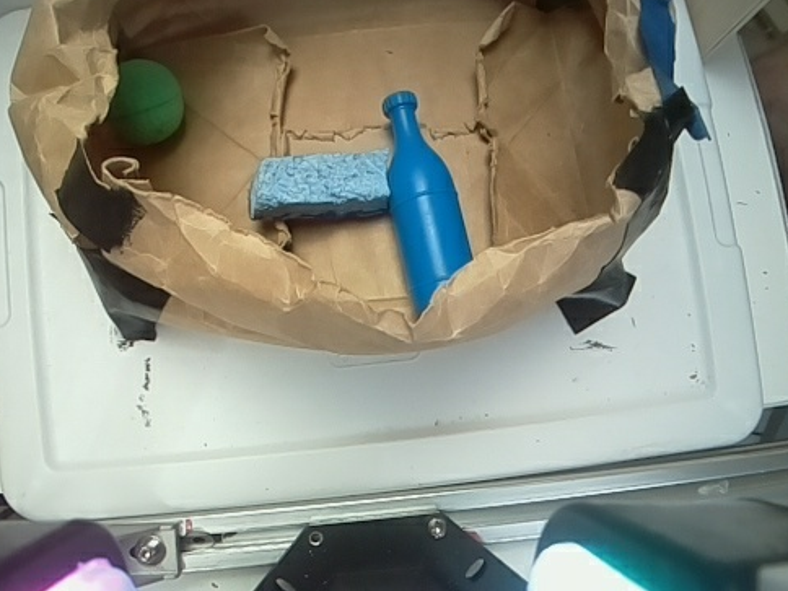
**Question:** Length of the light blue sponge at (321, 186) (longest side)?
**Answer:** ~0.066 m

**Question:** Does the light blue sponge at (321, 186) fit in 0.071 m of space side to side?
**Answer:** yep

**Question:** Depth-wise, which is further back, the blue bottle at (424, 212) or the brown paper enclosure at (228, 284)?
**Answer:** the blue bottle

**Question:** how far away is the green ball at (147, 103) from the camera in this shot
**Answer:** ~0.263 m

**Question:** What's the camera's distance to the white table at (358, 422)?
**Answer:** ~0.278 m

